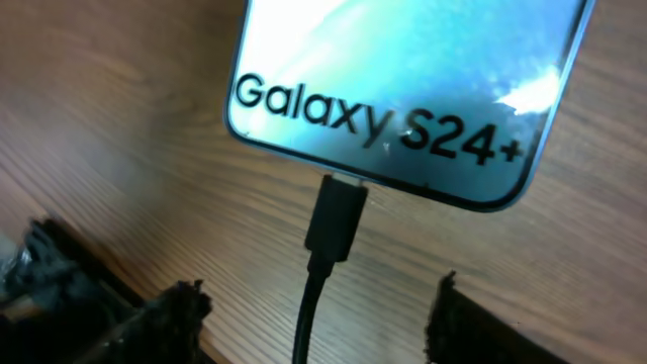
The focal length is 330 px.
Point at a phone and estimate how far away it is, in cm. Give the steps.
Location: (398, 91)
Edges: (225, 105), (557, 105)
Span in the image = 557 - 225 = 332 px
Real span ~ 7.9 cm
Depth = focal length * real span / span in the image = 330 * 7.9 / 332 = 7.9 cm
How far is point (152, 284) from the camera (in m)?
0.34
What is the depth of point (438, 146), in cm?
7.7
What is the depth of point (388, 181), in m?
0.08
